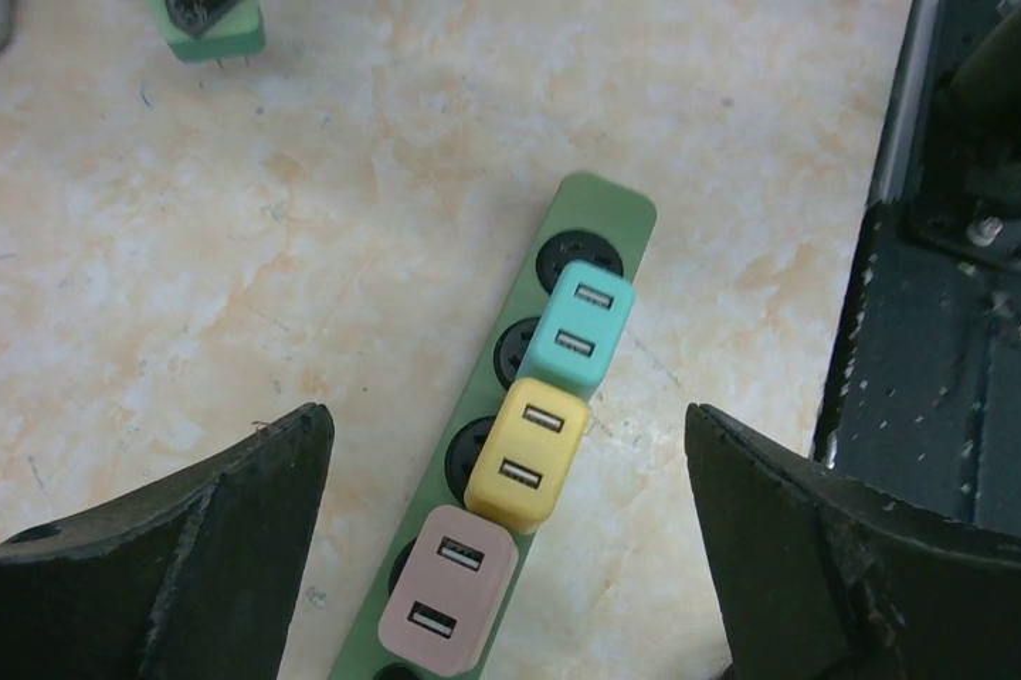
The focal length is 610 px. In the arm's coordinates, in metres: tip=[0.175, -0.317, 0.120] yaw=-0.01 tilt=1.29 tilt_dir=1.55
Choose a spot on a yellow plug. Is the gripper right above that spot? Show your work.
Yellow plug: at (515, 485)
Spot straight below the gripper: (502, 451)
Error right in the image: about 0.004 m
Error up in the image: about -0.009 m
Image right, in the arm's axes = (cos(yaw), sin(yaw)) = (cos(-0.01), sin(-0.01)) = (1.000, -0.010)
Image up, in the arm's axes = (-sin(yaw), cos(yaw)) = (0.010, 1.000)
Move = error right * image right + error up * image up = 0.004 * (1.000, -0.010) + (-0.009) * (0.010, 1.000) = (0.004, -0.009) m
Goal = tip + move = (0.175, -0.317) + (0.004, -0.009) = (0.179, -0.326) m
Distance to move = sqrt(0.004^2 + (-0.009)^2) = 0.010 m
Lined up (within 0.02 m)? 0.010 < 0.02, so yes
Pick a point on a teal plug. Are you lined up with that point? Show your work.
Teal plug: at (582, 325)
Spot straight below the gripper: (502, 451)
Error right in the image: about 0.025 m
Error up in the image: about 0.041 m
Image right, in the arm's axes = (cos(yaw), sin(yaw)) = (cos(-0.01), sin(-0.01)) = (1.000, -0.010)
Image up, in the arm's axes = (-sin(yaw), cos(yaw)) = (0.010, 1.000)
Move = error right * image right + error up * image up = 0.025 * (1.000, -0.010) + 0.041 * (0.010, 1.000) = (0.025, 0.041) m
Goal = tip + move = (0.175, -0.317) + (0.025, 0.041) = (0.200, -0.276) m
Distance to move = sqrt(0.025^2 + 0.041^2) = 0.048 m
Lined up (within 0.02 m)? 0.048 >= 0.02, so no
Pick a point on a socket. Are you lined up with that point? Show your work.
Socket: at (440, 612)
Spot straight below the gripper: (502, 451)
Error right in the image: about -0.016 m
Error up in the image: about -0.043 m
Image right, in the arm's axes = (cos(yaw), sin(yaw)) = (cos(-0.01), sin(-0.01)) = (1.000, -0.010)
Image up, in the arm's axes = (-sin(yaw), cos(yaw)) = (0.010, 1.000)
Move = error right * image right + error up * image up = -0.016 * (1.000, -0.010) + (-0.043) * (0.010, 1.000) = (-0.016, -0.043) m
Goal = tip + move = (0.175, -0.317) + (-0.016, -0.043) = (0.159, -0.360) m
Distance to move = sqrt((-0.016)^2 + (-0.043)^2) = 0.046 m
Lined up (within 0.02 m)? 0.046 >= 0.02, so no
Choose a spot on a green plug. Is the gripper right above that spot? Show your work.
Green plug: at (234, 38)
Spot straight below the gripper: (502, 451)
Error right in the image: about -0.118 m
Error up in the image: about 0.185 m
Image right, in the arm's axes = (cos(yaw), sin(yaw)) = (cos(-0.01), sin(-0.01)) = (1.000, -0.010)
Image up, in the arm's axes = (-sin(yaw), cos(yaw)) = (0.010, 1.000)
Move = error right * image right + error up * image up = -0.118 * (1.000, -0.010) + 0.185 * (0.010, 1.000) = (-0.116, 0.186) m
Goal = tip + move = (0.175, -0.317) + (-0.116, 0.186) = (0.059, -0.131) m
Distance to move = sqrt((-0.116)^2 + 0.186^2) = 0.219 m
Lined up (within 0.02 m)? 0.219 >= 0.02, so no
